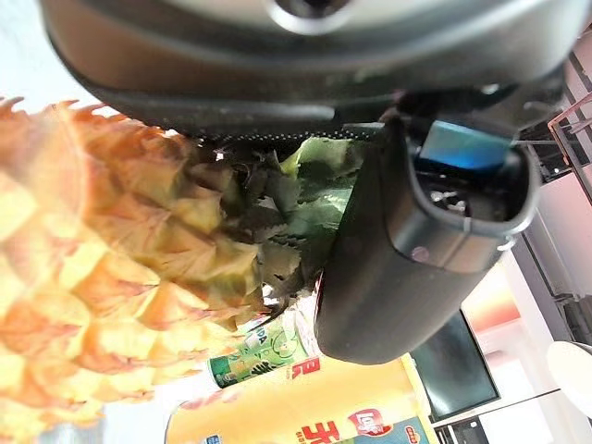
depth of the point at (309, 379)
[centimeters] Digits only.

22.0

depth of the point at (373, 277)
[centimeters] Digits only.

6.2

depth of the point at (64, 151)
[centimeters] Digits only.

7.0

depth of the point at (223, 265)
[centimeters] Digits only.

7.8

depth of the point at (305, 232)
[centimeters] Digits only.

8.9

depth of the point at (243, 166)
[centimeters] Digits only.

8.0

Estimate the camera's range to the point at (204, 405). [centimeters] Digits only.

22.8

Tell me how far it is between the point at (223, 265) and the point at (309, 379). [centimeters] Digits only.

17.8

